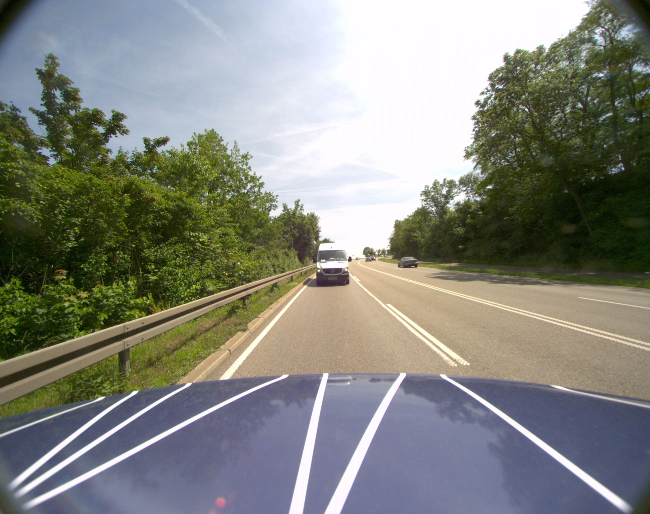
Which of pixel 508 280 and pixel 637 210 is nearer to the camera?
pixel 508 280

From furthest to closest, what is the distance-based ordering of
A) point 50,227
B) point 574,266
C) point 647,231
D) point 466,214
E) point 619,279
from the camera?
point 466,214 → point 574,266 → point 647,231 → point 619,279 → point 50,227

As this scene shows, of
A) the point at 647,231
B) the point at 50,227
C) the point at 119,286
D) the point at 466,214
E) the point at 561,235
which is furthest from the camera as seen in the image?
the point at 466,214

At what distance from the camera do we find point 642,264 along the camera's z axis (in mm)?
14582

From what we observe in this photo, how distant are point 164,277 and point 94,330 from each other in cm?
180

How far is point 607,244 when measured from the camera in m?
16.7

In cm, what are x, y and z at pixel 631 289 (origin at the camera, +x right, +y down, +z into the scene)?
(1227, 119, 917)

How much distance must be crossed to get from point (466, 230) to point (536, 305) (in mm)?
37096

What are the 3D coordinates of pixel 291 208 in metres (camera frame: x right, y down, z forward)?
(-5.04, -7.47, 33.42)

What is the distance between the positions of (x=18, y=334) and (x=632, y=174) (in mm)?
33533

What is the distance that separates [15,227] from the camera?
11.8 feet

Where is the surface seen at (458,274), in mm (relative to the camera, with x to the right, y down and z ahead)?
(10540, 1196, 18229)

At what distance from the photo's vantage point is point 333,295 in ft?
33.8

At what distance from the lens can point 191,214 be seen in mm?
7172

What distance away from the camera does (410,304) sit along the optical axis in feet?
26.0

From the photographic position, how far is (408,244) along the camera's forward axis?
70.1 meters

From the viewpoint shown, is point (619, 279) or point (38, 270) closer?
point (38, 270)

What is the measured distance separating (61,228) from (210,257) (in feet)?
14.5

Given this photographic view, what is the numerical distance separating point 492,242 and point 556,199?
10232 millimetres

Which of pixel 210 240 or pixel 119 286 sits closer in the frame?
pixel 119 286

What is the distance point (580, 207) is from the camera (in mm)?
18324

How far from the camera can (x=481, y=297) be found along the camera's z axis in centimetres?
864

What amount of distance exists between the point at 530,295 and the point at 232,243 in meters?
13.1
